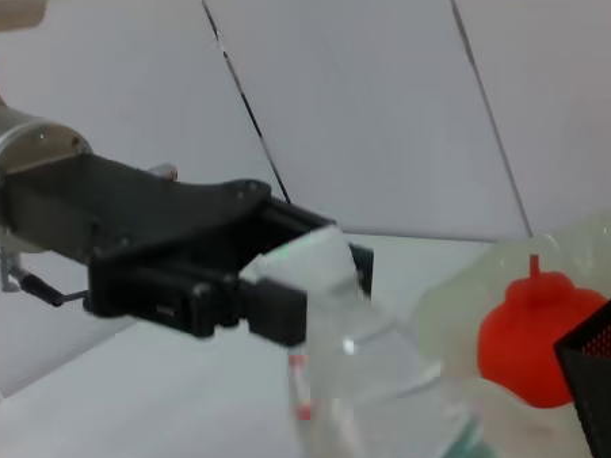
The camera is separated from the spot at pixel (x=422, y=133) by seventy-eight centimetres.
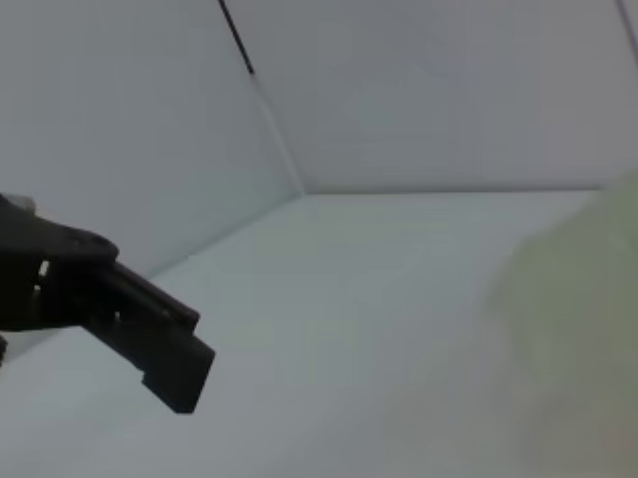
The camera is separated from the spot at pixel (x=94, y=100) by ninety-six centimetres.
